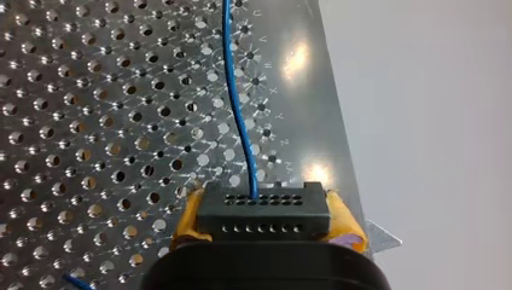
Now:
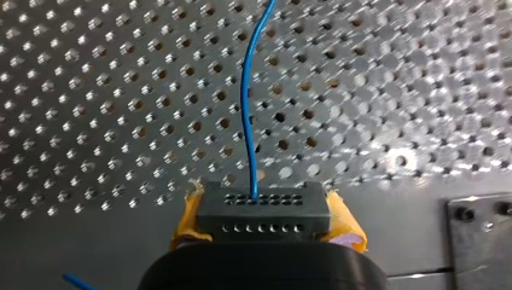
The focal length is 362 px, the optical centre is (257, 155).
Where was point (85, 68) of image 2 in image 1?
out of view
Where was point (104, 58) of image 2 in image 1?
out of view
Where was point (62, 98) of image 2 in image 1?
out of view
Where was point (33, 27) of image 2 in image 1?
out of view
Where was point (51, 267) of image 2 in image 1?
out of view
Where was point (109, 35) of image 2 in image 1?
out of view
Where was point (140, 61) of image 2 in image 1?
out of view
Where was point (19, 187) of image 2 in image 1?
out of view
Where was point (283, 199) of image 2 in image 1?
on the gripper
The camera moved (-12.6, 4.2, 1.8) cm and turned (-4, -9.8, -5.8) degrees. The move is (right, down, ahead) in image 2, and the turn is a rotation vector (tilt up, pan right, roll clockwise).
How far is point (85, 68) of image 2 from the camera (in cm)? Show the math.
In image 1: out of view, so can't triangulate
Estimated depth ≈ 25.9 cm
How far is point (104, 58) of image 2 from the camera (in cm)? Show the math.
In image 1: out of view, so can't triangulate
Estimated depth ≈ 25.7 cm
